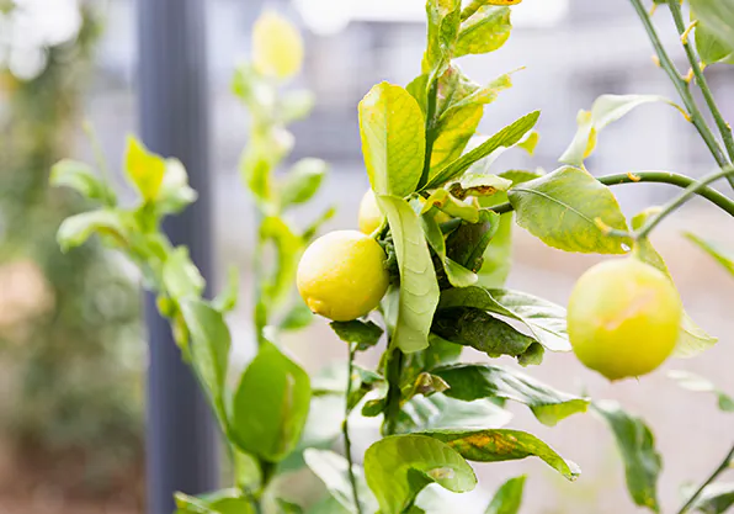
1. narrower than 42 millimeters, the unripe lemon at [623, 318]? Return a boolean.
false
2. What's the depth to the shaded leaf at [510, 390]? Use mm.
723 millimeters
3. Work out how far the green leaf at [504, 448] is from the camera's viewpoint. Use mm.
685 millimeters
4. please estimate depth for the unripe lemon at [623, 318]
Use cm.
51.0 centimeters
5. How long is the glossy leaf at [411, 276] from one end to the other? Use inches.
3.5 inches
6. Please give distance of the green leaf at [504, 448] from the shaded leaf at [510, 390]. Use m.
0.050 meters
